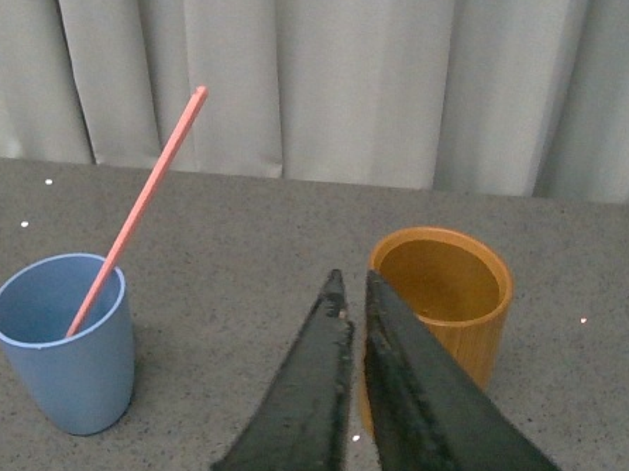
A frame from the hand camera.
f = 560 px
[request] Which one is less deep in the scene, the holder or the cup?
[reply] the cup
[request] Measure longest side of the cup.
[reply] 11.9 cm
